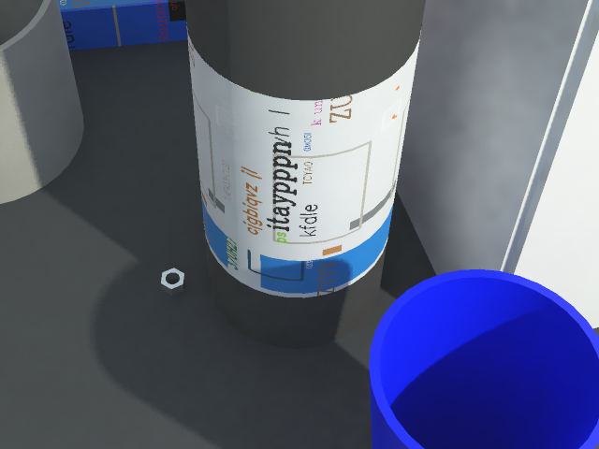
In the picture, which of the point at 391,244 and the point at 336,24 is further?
the point at 391,244

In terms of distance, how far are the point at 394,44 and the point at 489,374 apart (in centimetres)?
12.4

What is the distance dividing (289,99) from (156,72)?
230 mm

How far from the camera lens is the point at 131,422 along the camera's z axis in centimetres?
40.2

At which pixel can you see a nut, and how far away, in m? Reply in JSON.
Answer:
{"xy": [170, 276], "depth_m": 0.441}

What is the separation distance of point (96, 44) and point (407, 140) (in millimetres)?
182

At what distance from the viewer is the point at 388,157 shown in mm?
348

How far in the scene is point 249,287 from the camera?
15.56 inches

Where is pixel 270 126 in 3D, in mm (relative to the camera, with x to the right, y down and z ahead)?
(-9, -31, 315)

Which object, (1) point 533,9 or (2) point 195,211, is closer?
(1) point 533,9

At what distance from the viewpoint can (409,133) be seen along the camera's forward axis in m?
0.440

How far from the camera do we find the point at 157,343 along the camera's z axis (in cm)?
42.4

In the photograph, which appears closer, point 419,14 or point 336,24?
point 336,24

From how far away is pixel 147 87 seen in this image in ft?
1.682

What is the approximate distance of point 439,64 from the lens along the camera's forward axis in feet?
1.269

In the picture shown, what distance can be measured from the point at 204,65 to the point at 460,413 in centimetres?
16.1

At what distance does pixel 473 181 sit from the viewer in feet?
1.250

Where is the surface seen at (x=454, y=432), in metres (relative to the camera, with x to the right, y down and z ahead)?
(0.059, 0.079, 0.384)
